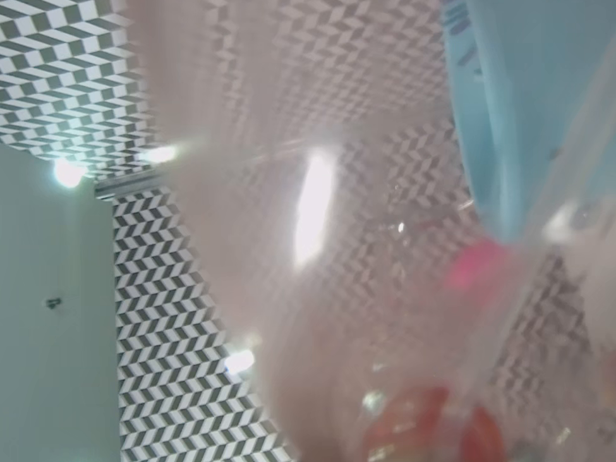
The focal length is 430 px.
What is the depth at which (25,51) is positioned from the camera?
625 millimetres

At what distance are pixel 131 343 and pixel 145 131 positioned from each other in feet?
1.407

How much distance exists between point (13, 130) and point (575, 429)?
36.05 inches

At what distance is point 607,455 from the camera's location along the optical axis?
9.3 cm

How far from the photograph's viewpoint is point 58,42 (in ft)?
1.999

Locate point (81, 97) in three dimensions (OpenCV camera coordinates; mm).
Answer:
(-337, -194, 727)

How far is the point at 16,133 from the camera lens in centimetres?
82.3

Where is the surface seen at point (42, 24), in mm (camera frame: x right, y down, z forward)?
(-312, -235, 580)

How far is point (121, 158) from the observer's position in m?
0.937

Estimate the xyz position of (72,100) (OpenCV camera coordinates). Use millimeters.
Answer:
(-353, -191, 736)

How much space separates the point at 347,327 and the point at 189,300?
85.4 cm

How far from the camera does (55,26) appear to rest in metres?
0.583

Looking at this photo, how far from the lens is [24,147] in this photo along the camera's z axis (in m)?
0.871

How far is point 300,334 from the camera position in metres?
0.105

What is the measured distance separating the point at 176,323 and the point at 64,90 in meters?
0.474

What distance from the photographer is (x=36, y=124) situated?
79.6cm
